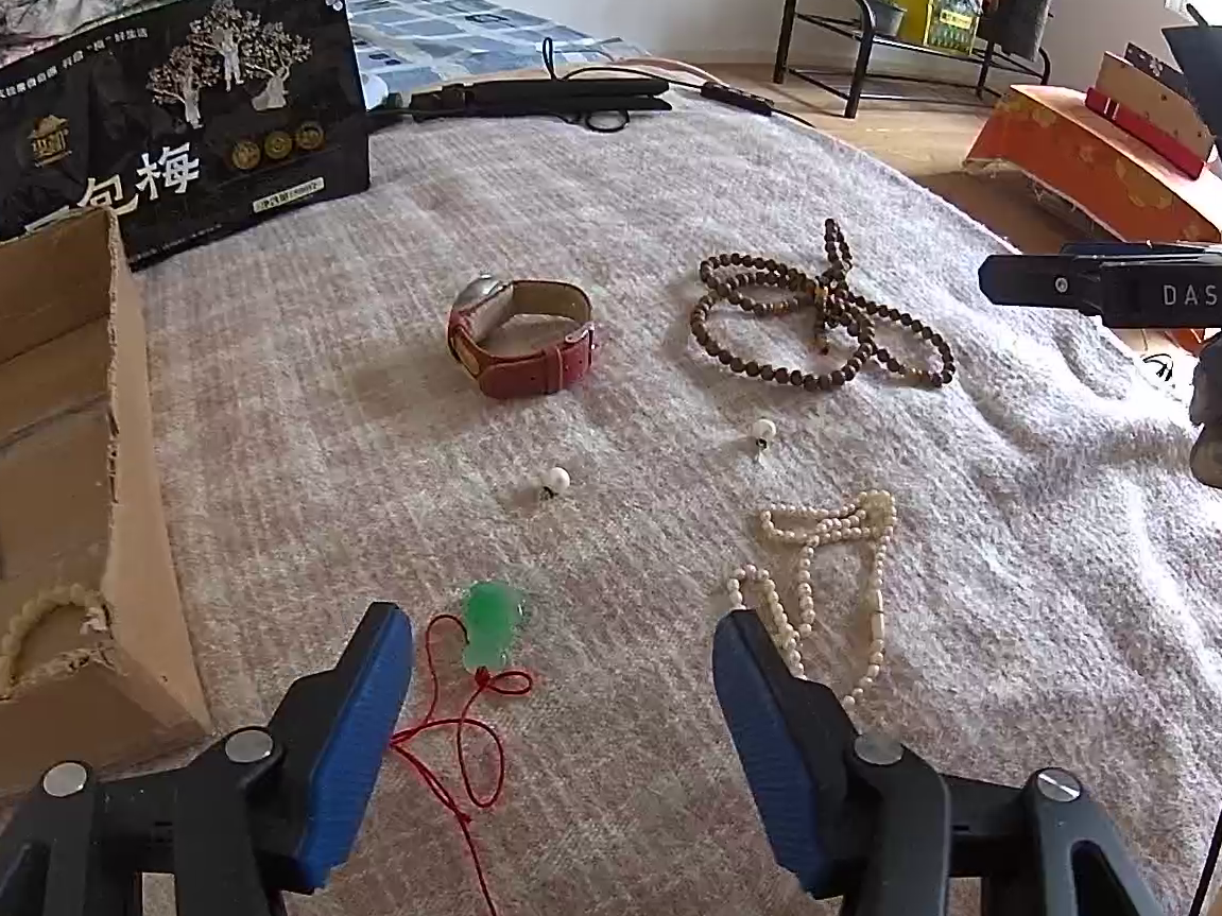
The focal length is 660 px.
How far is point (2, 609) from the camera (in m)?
0.165
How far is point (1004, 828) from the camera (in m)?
0.057
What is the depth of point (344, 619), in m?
0.185
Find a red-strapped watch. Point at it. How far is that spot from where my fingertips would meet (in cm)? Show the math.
Where the fingertips would meet: at (554, 623), depth: about 13.1 cm
Red-strapped watch: at (484, 303), depth: about 26.5 cm
Ahead = object depth - fingertip depth = 26.5 - 13.1 = 13.4 cm
Right of the fingertips: about -2.9 cm
Down from the fingertips: about -9.7 cm
Straight-line distance = sqrt(ahead^2 + right^2 + down^2) = sqrt(13.4^2 + (-2.9)^2 + (-9.7)^2) = 16.8 cm
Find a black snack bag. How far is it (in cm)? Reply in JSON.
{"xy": [212, 111], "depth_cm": 30.2}
